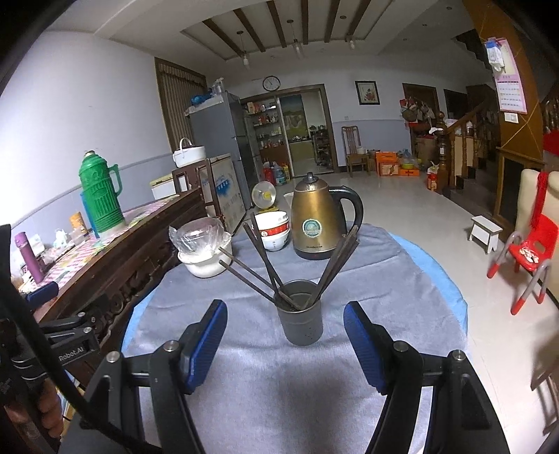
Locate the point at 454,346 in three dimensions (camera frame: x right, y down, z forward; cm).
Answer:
(30.3, 17.8, 25.8)

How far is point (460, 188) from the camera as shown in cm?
217.0

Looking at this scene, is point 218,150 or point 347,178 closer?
point 218,150

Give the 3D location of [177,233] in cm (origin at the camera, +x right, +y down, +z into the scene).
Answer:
(-32.1, -3.9, 59.8)

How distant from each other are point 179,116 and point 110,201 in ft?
8.410

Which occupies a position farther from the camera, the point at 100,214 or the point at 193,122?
the point at 193,122

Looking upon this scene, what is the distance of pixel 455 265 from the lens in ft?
4.035

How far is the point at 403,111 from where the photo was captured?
3.513m

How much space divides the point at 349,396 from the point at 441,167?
3325 millimetres

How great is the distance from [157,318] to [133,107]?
227.0cm

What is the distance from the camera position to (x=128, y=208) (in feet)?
5.077

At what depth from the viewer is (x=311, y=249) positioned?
23.53 inches

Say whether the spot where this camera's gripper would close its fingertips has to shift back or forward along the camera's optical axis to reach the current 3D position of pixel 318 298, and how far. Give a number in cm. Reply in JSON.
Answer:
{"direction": "forward", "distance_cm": 19.2}

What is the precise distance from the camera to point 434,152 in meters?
3.375

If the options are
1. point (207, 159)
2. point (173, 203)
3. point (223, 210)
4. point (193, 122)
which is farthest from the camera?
point (193, 122)

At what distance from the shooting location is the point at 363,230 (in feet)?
2.324

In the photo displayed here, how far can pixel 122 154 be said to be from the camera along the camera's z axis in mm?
1443

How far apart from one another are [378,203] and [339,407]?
2676 mm

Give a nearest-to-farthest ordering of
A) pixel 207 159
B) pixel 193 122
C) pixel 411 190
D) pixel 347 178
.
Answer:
pixel 207 159
pixel 193 122
pixel 411 190
pixel 347 178

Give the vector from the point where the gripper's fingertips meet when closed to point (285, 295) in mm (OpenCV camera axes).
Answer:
(3, 50, 241)

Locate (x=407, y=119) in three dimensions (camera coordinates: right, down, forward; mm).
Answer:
(2753, -2826, 3570)

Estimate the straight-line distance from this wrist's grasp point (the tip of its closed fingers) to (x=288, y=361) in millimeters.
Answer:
273

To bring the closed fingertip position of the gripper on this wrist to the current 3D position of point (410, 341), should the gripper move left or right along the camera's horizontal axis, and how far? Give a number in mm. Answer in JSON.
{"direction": "right", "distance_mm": 231}

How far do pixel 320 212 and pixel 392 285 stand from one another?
0.856 feet

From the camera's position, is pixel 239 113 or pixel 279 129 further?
pixel 279 129

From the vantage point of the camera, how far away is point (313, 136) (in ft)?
15.020

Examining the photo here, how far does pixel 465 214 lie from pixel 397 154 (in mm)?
2548
